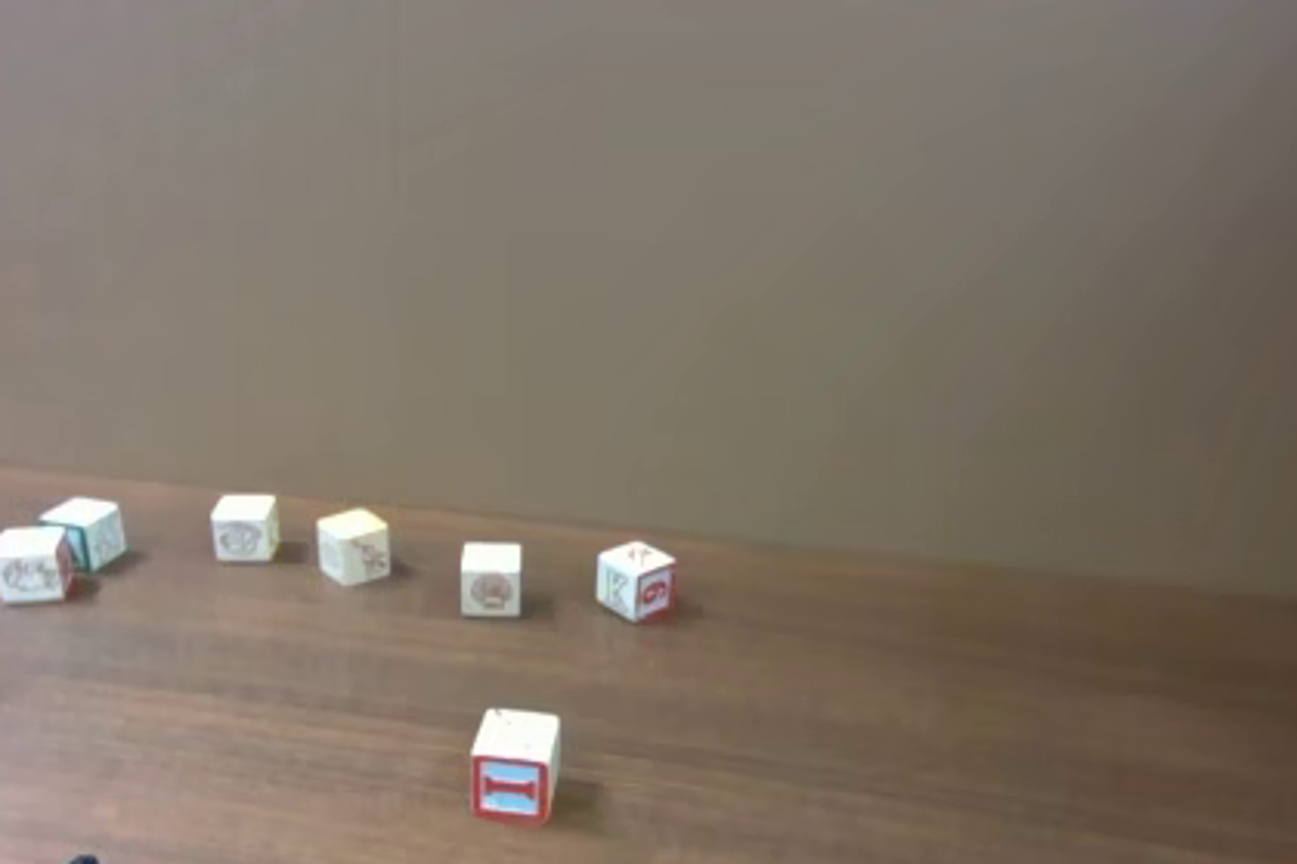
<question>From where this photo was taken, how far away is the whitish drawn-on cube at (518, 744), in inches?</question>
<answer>Close to 14.9 in.</answer>
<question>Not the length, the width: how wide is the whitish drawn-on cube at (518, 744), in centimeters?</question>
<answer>About 3.3 cm, judging by the image.</answer>
